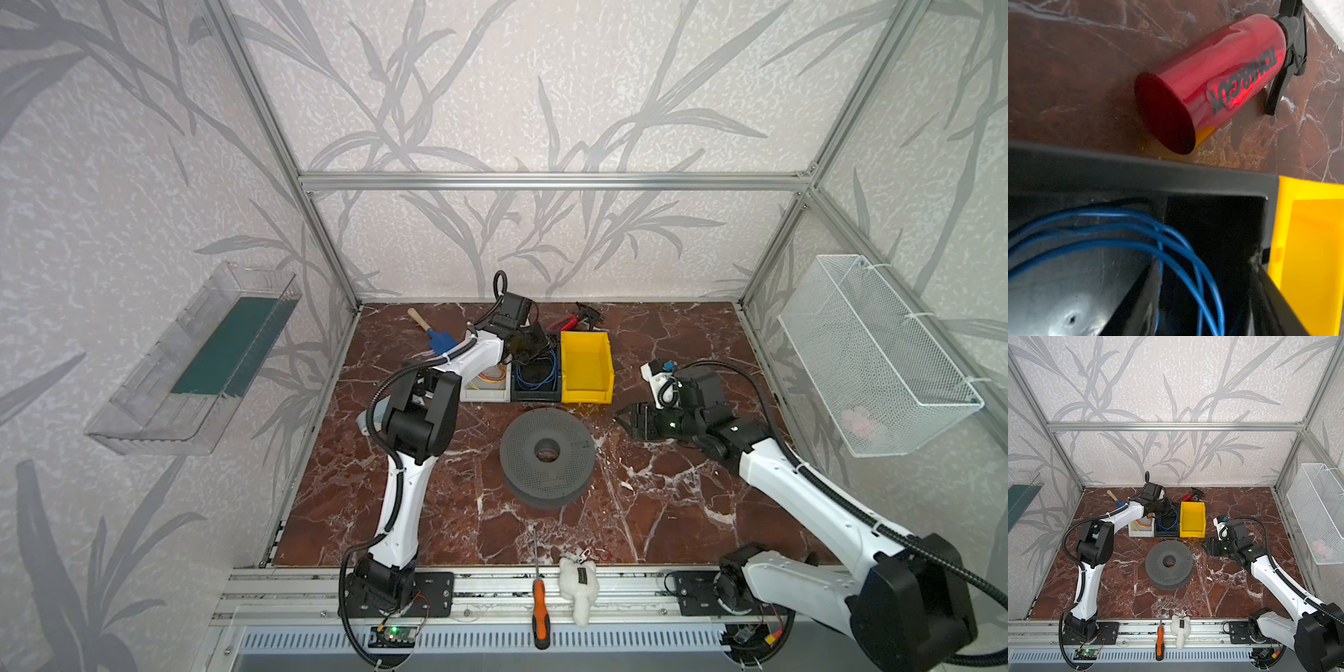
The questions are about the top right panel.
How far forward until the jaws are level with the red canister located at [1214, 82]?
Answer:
2.3 inches
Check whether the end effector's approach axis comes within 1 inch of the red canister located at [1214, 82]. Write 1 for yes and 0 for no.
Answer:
0
